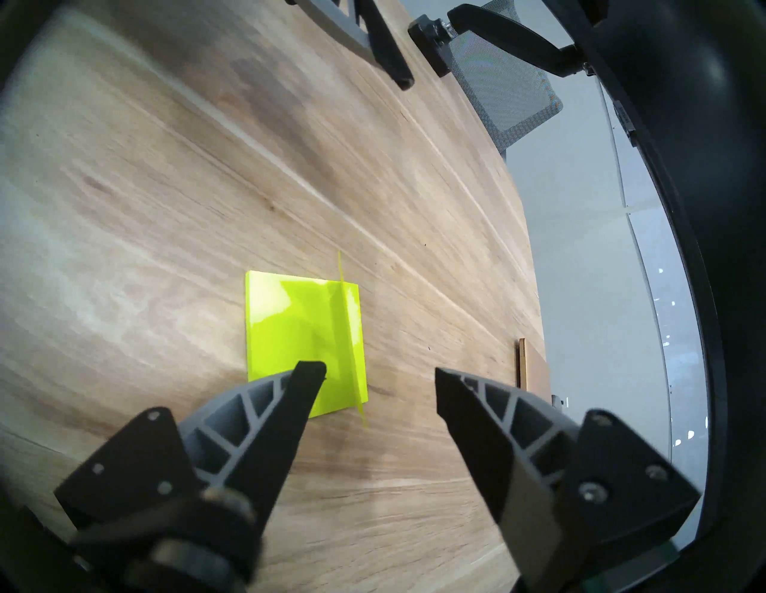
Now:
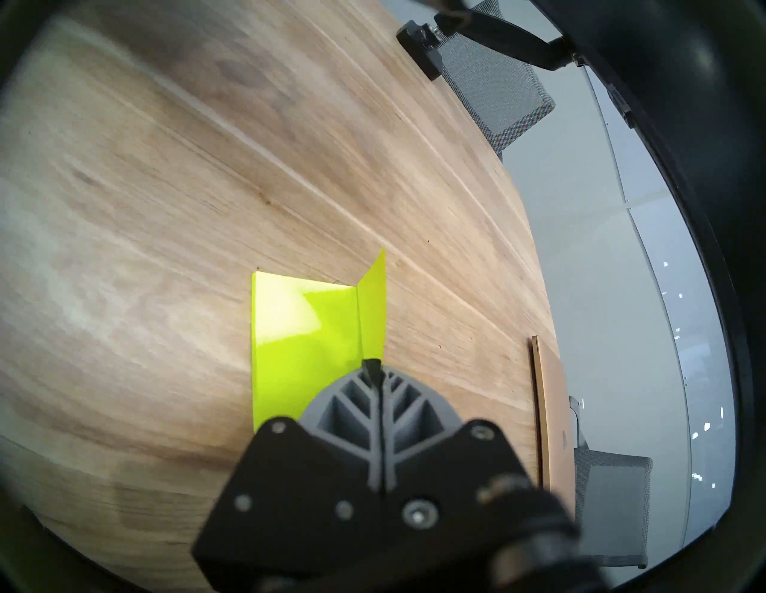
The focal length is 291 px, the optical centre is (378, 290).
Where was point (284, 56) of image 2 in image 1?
[293, 54]
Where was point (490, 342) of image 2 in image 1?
[477, 344]
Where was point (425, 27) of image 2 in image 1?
[438, 22]
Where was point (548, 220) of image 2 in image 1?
[548, 219]
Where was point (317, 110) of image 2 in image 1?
[324, 111]
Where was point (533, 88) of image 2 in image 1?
[542, 88]
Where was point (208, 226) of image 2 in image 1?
[214, 232]
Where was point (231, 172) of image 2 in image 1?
[237, 177]
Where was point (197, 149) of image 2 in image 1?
[205, 154]
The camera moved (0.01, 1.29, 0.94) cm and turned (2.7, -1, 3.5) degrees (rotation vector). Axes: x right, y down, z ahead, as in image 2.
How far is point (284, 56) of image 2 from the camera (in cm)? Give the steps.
In image 1: (293, 54)
Lens distortion: too large to triangulate
Depth ≈ 20.0 cm
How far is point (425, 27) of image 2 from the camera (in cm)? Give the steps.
In image 1: (438, 22)
Lens distortion: too large to triangulate
Depth ≈ 44.1 cm
